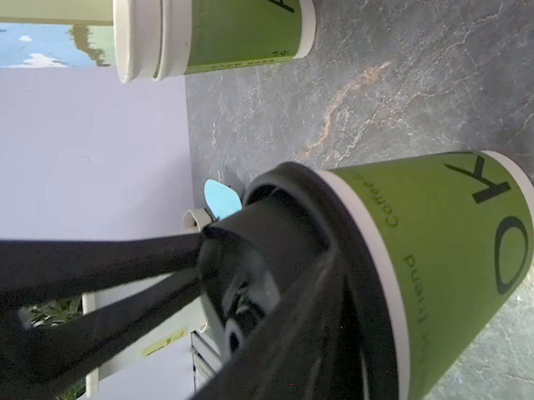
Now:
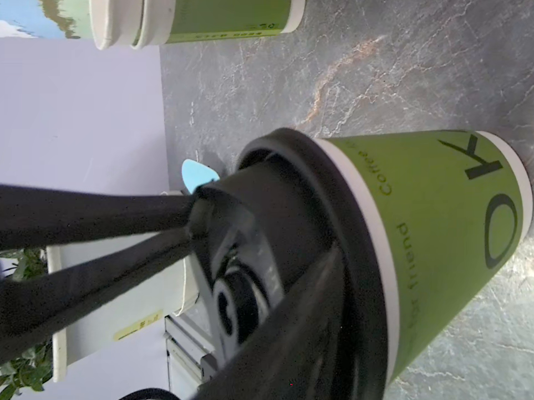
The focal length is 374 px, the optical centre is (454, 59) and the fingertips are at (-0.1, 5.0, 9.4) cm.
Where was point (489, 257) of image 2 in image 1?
[500, 282]
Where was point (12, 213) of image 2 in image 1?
[25, 270]
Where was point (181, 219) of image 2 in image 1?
[192, 258]
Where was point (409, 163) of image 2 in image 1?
[415, 191]
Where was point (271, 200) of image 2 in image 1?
[276, 234]
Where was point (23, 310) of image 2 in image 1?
[49, 357]
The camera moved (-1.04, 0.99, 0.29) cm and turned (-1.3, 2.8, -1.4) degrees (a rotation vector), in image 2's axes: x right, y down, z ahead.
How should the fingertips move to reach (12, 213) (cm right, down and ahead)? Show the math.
In image 1: (25, 270)
Lens distortion: small, but non-square pixels can throw off triangulation
Depth ≈ 10.1 cm
Right of the camera ≈ -12.0 cm
Down from the camera ≈ 3.9 cm
From the fingertips = (right, down, depth) − fingertips = (-12.0, 3.9, 10.1) − (-0.1, 5.0, 9.4) = (-11.9, -1.1, 0.7) cm
Between the fingers? no
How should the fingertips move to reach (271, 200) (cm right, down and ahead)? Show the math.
In image 1: (276, 234)
Lens distortion: small, but non-square pixels can throw off triangulation
Depth ≈ 10.3 cm
Right of the camera ≈ -5.1 cm
Down from the camera ≈ 3.7 cm
From the fingertips = (right, down, depth) − fingertips = (-5.1, 3.7, 10.3) − (-0.1, 5.0, 9.4) = (-5.0, -1.3, 0.9) cm
Between the fingers? maybe
